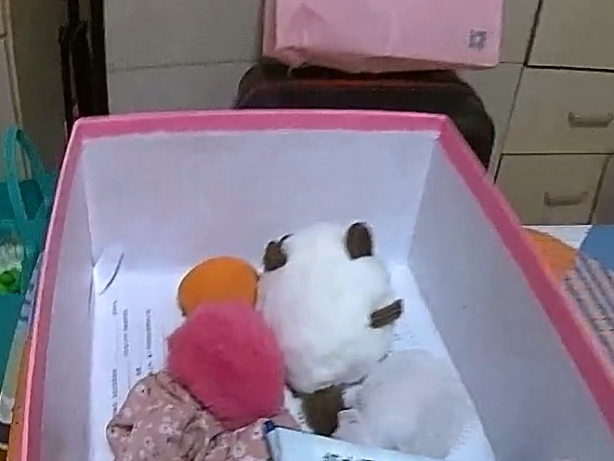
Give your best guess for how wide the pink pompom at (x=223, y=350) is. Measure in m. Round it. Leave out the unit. 0.06
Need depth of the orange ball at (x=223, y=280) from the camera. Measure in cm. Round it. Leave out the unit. 35
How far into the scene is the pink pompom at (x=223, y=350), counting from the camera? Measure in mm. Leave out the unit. 294
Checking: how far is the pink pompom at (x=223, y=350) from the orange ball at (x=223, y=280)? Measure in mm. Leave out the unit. 66
